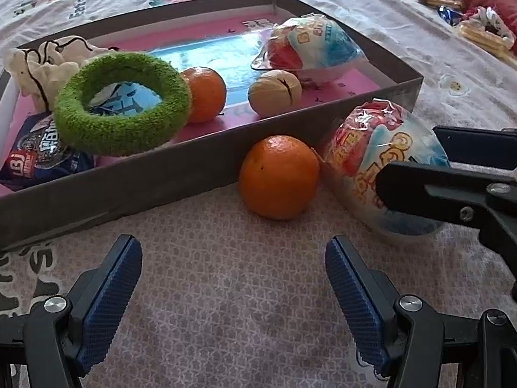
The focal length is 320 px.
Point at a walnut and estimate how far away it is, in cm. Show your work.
Location: (275, 92)
Edges: (248, 100), (301, 84)
Size in the image = sqrt((301 - 248)**2 + (100 - 84)**2) = 55 px
True size ~ 3.3 cm
Distance = focal length * true size / size in the image = 320 * 3.3 / 55 = 19.2 cm
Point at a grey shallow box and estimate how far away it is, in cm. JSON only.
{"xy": [139, 179], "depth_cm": 14.3}
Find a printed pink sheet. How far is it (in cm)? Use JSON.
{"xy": [222, 359], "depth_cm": 10.5}
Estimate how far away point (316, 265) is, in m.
0.132
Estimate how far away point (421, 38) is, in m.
0.341
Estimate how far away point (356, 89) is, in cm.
22.7
